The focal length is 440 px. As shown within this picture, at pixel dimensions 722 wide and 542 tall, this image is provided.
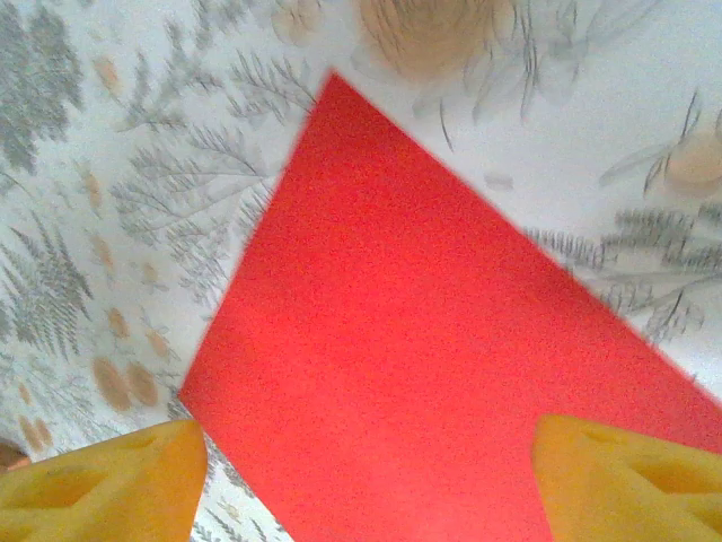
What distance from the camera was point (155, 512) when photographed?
0.07m

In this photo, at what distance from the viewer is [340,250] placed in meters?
0.15

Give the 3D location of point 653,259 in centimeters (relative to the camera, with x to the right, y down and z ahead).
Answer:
(6.8, -0.3, 10.3)

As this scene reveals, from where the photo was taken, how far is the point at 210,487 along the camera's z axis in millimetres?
253

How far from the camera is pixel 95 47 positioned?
0.632 feet

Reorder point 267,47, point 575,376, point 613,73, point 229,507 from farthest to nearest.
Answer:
point 229,507 > point 267,47 > point 575,376 > point 613,73

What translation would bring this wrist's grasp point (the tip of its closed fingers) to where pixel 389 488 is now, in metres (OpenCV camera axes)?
(0.009, 0.051, 0.080)

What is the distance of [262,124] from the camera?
15.5 centimetres

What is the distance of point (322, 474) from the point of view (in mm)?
194

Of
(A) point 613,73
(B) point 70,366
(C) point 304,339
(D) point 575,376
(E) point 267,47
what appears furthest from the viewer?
(B) point 70,366

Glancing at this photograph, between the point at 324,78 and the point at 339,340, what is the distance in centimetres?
9.0

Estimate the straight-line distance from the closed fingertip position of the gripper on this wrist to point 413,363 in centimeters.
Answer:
5.9

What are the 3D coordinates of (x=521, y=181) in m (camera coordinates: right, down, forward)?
(0.041, -0.023, 0.114)

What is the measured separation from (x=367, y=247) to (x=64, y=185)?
0.649 feet

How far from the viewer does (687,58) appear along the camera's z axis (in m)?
0.09

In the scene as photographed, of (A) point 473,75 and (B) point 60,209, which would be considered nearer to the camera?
(A) point 473,75

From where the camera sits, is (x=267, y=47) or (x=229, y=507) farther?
(x=229, y=507)

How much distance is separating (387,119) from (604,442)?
9.8 centimetres

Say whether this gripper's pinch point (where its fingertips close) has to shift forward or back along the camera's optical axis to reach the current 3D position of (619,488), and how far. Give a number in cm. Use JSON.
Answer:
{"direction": "back", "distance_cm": 2.9}

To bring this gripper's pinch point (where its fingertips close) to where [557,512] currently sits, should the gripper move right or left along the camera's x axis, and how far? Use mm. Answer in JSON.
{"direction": "right", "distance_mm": 36}

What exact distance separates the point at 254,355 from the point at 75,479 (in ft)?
0.41

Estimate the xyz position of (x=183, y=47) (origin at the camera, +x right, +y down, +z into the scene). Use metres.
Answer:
(-0.068, -0.084, 0.164)

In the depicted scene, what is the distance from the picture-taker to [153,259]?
0.708 feet

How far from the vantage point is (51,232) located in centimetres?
26.8

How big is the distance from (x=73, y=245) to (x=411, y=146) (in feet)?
0.74

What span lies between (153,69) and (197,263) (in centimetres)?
8.2

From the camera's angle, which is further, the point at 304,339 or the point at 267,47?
the point at 304,339
